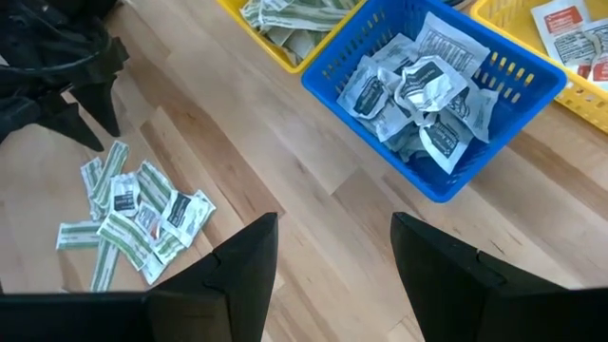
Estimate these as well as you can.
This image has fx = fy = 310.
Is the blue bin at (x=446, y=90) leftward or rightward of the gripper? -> right
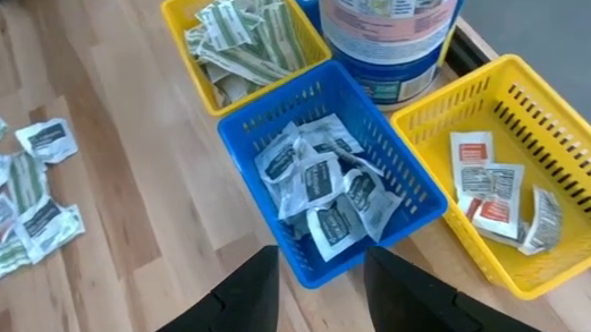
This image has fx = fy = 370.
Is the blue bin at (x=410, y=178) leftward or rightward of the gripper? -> right
